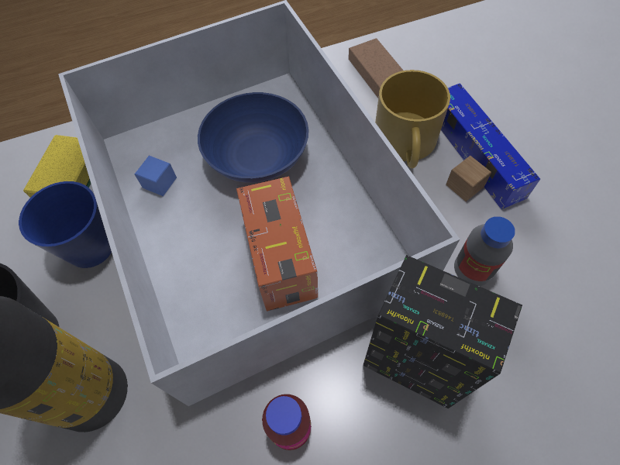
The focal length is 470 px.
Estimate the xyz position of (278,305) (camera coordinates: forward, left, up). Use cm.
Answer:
(52.6, 3.5, -8.2)

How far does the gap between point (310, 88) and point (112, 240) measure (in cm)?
35.1

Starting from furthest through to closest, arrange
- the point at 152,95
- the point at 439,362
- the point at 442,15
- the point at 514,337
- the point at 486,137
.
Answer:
the point at 442,15 > the point at 152,95 > the point at 486,137 > the point at 514,337 > the point at 439,362

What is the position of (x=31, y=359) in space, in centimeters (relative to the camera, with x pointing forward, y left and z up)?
(33.5, 20.0, -9.1)

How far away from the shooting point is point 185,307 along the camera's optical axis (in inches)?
21.14

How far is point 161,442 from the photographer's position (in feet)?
1.545

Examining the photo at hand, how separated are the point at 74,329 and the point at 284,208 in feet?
0.905

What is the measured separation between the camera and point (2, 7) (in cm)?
180.8

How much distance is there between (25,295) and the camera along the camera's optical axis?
453mm

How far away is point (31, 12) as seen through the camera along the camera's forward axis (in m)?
1.789

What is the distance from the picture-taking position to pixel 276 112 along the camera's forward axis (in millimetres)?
645

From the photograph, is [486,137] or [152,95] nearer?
[486,137]

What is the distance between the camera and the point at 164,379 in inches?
15.33

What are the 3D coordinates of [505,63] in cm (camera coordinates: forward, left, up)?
(71.7, -30.0, 25.8)

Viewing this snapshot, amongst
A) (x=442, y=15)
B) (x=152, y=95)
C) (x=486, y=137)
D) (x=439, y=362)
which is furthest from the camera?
(x=442, y=15)

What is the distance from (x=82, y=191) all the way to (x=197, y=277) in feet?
0.534

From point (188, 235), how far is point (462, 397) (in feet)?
1.183

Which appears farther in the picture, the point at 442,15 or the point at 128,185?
the point at 442,15

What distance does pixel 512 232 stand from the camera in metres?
0.469

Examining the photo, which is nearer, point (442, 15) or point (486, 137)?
point (486, 137)

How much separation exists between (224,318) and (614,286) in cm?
44.9

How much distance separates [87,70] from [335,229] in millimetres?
360

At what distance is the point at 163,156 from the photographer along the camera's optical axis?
644mm
